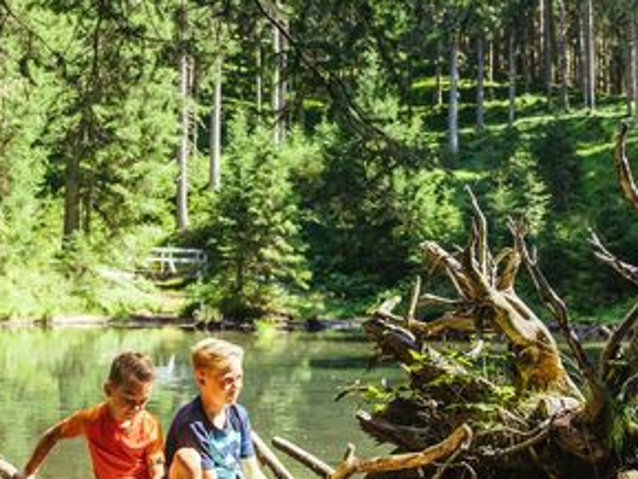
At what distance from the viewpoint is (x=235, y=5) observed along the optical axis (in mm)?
4509

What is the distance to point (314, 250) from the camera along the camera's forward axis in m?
41.1

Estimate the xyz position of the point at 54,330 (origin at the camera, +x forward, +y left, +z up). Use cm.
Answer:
(3097, 814, -278)

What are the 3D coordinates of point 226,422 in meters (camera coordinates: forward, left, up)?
(6.14, 0.56, -1.09)

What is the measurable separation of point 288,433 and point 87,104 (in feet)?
24.5

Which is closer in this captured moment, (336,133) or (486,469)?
(336,133)

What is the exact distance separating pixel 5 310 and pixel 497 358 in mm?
25861

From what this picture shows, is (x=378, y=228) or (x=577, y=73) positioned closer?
(x=378, y=228)

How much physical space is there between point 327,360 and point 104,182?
19.9m

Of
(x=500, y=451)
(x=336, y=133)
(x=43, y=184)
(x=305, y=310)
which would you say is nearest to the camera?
(x=336, y=133)

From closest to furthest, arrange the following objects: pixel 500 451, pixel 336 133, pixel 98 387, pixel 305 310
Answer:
pixel 336 133, pixel 500 451, pixel 98 387, pixel 305 310

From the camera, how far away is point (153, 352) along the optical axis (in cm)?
2404

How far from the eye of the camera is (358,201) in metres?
5.21

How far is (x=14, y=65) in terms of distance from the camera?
523 cm

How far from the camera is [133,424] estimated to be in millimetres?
6138

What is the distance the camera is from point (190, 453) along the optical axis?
5.75m

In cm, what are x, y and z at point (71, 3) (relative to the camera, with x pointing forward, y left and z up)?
(453, 112, 107)

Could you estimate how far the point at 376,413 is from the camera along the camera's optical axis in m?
8.53

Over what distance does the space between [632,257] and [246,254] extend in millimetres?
12153

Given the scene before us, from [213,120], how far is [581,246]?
1807cm

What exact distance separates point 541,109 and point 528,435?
51.1m

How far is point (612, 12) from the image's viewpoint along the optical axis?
728 centimetres

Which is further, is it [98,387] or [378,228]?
[378,228]
